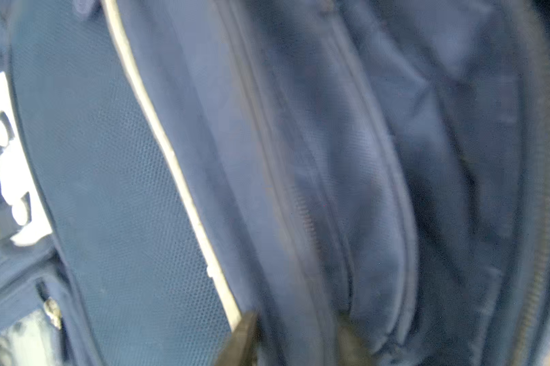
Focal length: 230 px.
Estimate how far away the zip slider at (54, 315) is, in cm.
16.9
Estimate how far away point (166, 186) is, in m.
0.102
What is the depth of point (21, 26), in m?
0.125
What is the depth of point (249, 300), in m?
0.091
